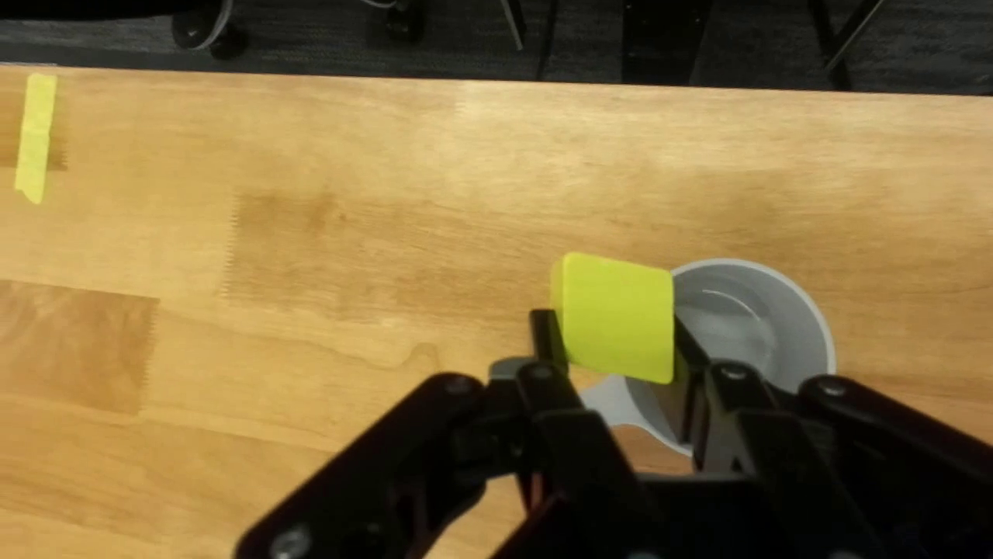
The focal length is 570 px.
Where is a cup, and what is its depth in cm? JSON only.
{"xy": [749, 315], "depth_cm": 28.9}
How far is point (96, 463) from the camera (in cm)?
36.6
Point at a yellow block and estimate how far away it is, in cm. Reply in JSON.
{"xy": [611, 293], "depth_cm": 16.1}
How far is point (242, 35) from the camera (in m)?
1.221
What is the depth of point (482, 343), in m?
0.318
